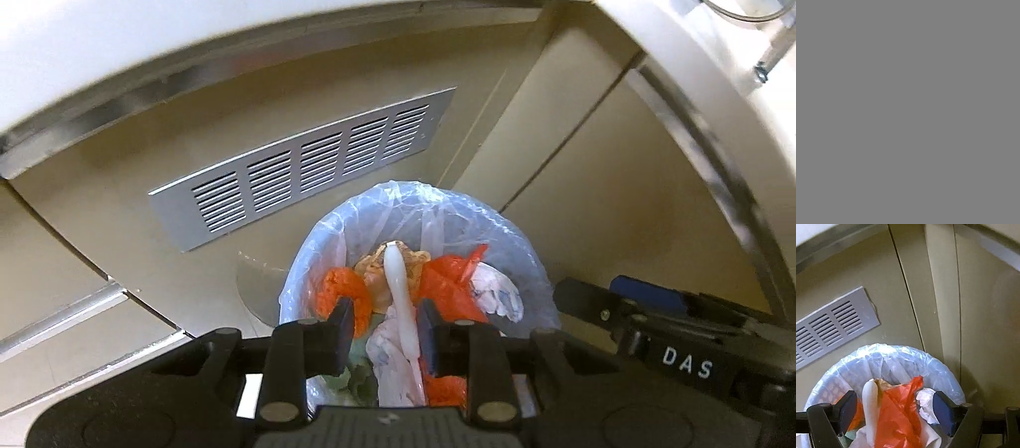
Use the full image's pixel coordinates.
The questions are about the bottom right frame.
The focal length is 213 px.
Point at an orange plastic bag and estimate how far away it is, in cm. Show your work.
Pixel: (898, 418)
Edge pixels: (878, 414), (919, 414)
Apparent size = 919 − 878 = 41 px
Real size ≈ 5.8 cm
Distance = focal length × real size / apparent size = 213 × 5.8 / 41 = 30.1 cm
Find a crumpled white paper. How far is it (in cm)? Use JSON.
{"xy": [925, 403], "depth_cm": 28.9}
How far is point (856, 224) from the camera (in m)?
0.213
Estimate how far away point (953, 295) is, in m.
0.283
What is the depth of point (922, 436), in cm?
28.0
